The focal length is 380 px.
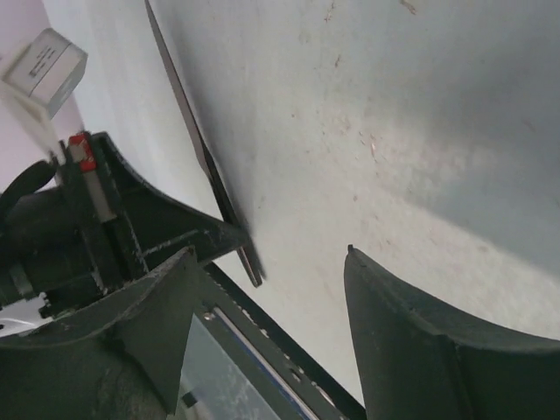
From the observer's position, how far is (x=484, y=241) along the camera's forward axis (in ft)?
0.456

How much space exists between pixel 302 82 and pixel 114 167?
0.404 feet

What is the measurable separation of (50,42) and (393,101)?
0.185 m

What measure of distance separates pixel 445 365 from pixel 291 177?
6.36 inches

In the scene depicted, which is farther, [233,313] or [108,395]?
[233,313]

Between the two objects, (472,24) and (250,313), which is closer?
(472,24)

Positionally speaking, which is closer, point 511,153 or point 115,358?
point 115,358

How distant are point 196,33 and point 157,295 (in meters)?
0.192

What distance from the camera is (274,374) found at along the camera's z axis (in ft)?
1.203

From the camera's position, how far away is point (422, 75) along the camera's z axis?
5.19 inches

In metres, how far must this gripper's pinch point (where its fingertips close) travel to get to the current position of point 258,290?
0.176

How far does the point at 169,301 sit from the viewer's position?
0.347ft

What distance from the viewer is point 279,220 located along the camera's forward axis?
0.246m

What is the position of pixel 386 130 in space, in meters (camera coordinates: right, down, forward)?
(0.043, -0.032, 0.153)

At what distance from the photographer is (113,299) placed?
0.091 m

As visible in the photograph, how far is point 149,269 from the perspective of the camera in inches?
9.18

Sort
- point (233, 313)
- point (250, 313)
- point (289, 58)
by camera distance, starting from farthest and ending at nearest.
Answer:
point (233, 313) > point (250, 313) > point (289, 58)

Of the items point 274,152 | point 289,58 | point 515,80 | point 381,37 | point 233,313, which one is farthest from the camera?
point 233,313

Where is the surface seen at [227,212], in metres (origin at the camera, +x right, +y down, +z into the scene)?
(-0.041, 0.002, 0.292)

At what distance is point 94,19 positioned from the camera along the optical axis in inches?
14.52

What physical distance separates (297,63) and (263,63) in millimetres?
25

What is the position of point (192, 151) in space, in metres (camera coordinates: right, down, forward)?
(-0.071, -0.048, 0.308)

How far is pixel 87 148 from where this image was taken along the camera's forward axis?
0.202m

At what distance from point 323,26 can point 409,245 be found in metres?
0.101

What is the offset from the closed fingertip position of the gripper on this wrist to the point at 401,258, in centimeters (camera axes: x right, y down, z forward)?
(6.0, 0.5, 2.5)

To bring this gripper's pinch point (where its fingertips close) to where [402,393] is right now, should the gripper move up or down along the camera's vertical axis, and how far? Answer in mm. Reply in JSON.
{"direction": "down", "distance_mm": 24}

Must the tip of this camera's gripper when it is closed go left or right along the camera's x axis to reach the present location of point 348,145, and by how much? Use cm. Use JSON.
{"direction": "right", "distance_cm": 3.5}
